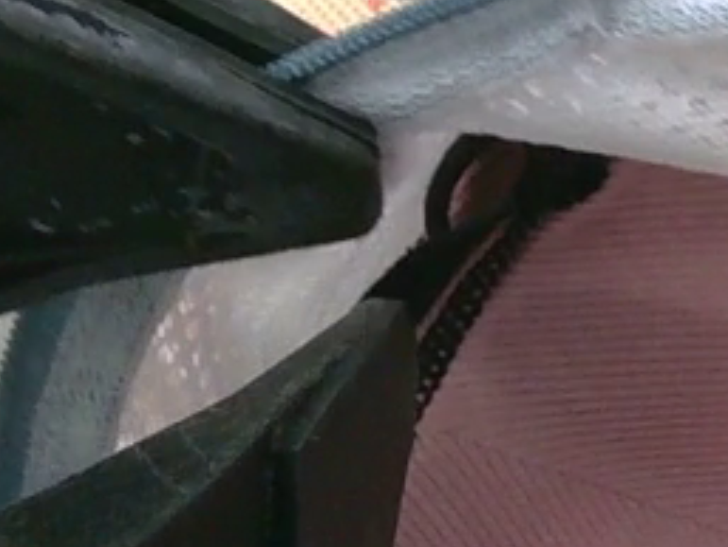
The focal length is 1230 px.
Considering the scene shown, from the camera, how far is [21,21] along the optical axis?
0.340 ft

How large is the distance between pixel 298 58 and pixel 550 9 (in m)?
0.026

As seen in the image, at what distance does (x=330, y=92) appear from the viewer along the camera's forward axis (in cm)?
12.2

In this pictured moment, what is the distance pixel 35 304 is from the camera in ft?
0.421

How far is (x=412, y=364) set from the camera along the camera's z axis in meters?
0.151

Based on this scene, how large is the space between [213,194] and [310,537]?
3.4 centimetres

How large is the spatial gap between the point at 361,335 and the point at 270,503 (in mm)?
38

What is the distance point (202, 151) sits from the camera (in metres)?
0.116

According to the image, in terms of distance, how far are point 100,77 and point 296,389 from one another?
0.105ft

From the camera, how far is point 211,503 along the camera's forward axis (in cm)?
9.2

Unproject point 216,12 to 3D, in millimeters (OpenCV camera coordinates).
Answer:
(-13, -24, 118)

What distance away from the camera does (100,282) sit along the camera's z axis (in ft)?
0.420

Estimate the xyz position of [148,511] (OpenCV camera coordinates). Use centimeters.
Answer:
(-1.4, 1.6, 9.1)

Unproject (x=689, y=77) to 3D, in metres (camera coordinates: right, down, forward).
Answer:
(0.034, -0.021, 0.126)

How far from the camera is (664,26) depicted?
0.123 meters

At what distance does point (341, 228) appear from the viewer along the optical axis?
12.7 centimetres
